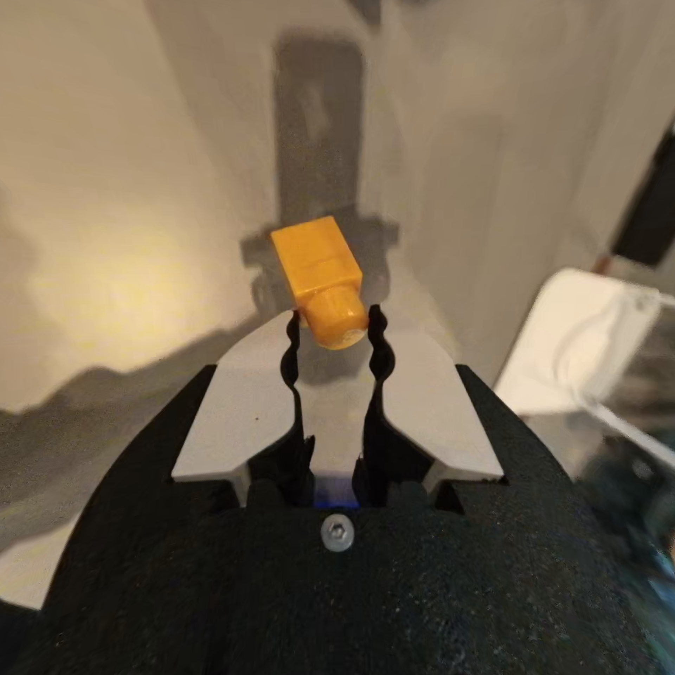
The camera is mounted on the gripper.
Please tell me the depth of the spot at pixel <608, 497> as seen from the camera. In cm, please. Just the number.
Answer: 233.0
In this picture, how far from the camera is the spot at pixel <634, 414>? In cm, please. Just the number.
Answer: 213.9
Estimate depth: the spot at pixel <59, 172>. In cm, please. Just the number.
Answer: 13.3
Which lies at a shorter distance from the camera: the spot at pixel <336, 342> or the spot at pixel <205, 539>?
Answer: spot at pixel <205, 539>
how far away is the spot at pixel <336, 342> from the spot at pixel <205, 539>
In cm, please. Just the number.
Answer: 8.7
